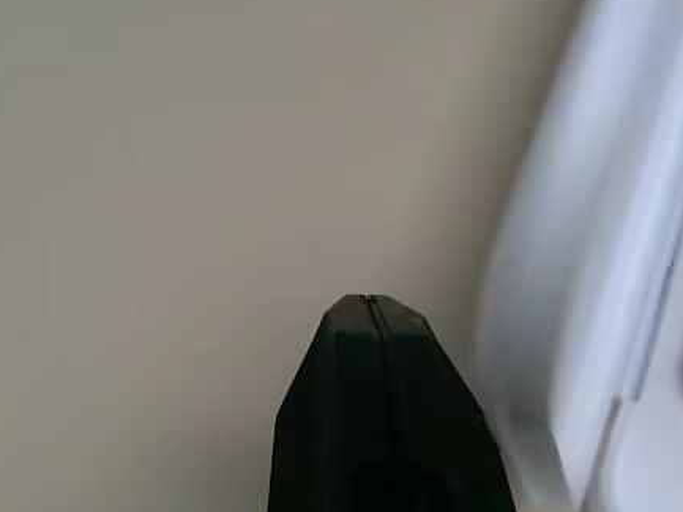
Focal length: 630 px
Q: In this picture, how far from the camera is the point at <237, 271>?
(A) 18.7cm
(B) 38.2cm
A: A
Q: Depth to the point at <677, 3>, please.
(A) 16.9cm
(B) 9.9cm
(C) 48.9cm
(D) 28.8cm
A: A
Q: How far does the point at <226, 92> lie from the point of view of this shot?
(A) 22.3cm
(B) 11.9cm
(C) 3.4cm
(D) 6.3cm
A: A
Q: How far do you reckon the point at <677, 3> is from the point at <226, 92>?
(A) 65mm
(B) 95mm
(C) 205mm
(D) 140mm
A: D
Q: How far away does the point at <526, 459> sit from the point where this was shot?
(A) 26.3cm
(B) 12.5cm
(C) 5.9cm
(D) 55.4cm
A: B
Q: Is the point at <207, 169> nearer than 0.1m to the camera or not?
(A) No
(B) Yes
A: A
